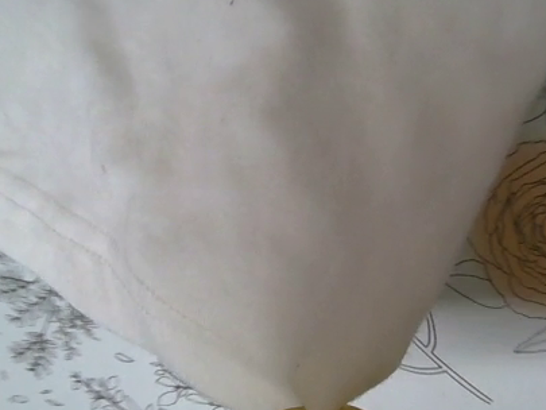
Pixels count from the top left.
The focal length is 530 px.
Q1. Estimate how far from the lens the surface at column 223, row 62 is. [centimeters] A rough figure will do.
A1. 12

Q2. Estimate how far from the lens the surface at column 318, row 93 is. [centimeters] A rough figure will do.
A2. 11

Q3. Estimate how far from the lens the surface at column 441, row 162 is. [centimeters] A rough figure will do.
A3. 11

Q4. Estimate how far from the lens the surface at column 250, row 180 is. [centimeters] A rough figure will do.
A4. 12

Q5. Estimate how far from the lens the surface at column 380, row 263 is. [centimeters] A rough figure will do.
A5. 12

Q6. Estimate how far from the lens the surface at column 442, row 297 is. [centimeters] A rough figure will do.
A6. 12

